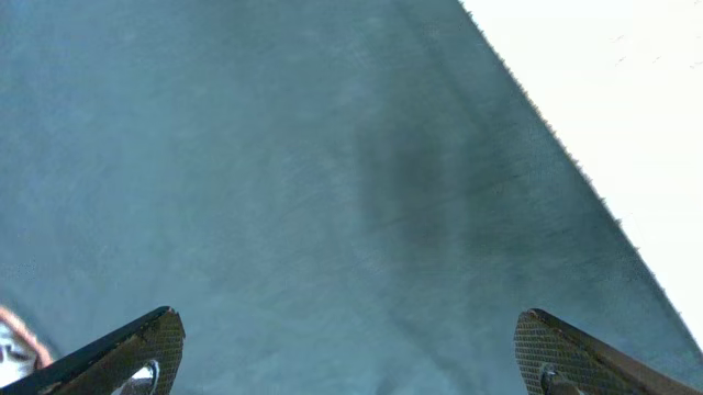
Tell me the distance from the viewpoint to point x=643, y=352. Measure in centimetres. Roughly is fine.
15 cm

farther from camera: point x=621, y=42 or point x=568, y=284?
point x=568, y=284

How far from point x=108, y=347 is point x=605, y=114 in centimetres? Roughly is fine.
16 cm

